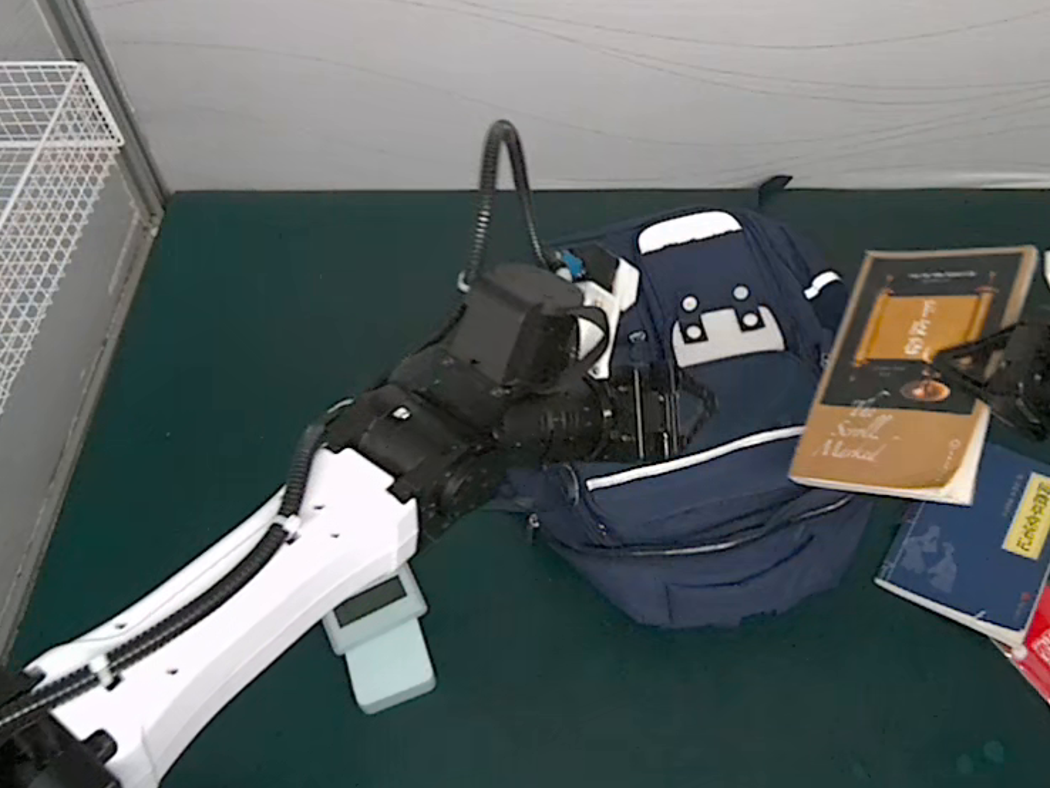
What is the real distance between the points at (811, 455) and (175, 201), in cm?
84.2
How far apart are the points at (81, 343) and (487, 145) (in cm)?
75.5
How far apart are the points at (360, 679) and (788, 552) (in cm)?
37.2
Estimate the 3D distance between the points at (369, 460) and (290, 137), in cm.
75.8
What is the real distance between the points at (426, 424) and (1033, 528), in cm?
62.6
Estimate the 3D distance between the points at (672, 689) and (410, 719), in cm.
21.8
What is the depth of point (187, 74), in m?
1.133
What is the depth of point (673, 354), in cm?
103.8
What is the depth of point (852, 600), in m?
0.923
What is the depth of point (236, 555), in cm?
49.1
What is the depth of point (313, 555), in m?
0.497
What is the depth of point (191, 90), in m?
1.148
